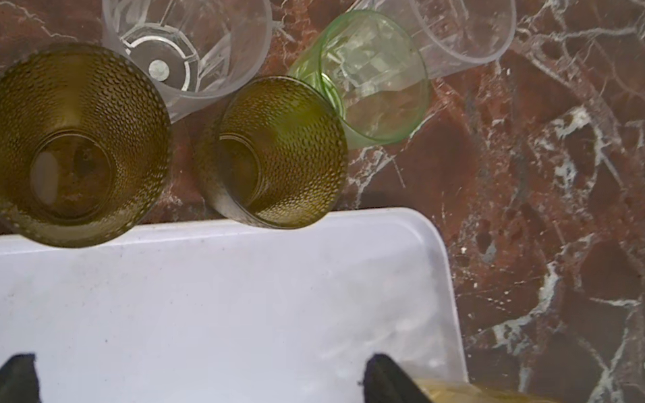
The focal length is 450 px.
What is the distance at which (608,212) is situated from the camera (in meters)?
0.486

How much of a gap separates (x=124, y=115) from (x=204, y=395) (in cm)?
16.1

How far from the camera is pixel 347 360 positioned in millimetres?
326

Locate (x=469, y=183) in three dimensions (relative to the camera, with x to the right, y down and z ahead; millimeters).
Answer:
(110, -17, 404)

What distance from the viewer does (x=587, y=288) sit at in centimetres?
45.8

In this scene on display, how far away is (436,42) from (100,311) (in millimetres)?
238

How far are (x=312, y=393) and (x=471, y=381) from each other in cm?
13.0

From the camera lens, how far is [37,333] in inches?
8.87

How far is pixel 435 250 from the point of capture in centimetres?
36.3

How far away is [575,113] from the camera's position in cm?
48.2

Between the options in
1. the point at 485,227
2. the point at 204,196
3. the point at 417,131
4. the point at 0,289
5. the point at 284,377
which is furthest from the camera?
the point at 485,227

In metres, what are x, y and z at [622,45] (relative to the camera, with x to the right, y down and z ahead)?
(0.294, -0.154, 0.536)

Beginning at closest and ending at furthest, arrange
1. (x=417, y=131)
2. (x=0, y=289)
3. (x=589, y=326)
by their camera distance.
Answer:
(x=0, y=289) < (x=417, y=131) < (x=589, y=326)

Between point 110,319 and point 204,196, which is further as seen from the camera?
point 204,196

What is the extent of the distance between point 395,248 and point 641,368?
254 mm

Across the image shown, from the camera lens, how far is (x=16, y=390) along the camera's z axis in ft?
0.253

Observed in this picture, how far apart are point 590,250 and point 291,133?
0.320 meters

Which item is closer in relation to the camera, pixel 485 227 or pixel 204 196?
pixel 204 196

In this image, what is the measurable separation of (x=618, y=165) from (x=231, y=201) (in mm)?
422

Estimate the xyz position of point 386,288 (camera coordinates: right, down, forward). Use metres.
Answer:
(0.039, 0.053, 0.348)

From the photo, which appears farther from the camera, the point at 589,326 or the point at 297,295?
the point at 589,326

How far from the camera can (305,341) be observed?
1.019 feet

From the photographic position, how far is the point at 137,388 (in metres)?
0.253
